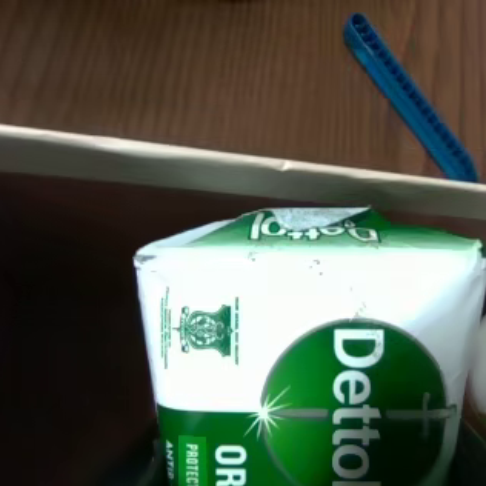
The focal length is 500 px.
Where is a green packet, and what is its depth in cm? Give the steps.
Location: (311, 305)
Edges: (153, 380), (465, 380)
Size in the image = 465 − 153 = 312 px
Real size ≈ 4.5 cm
Depth = focal length × real size / size in the image = 500 × 4.5 / 312 = 7.2 cm
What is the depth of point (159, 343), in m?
0.070
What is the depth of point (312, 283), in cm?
6.8
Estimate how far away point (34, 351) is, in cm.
14.3
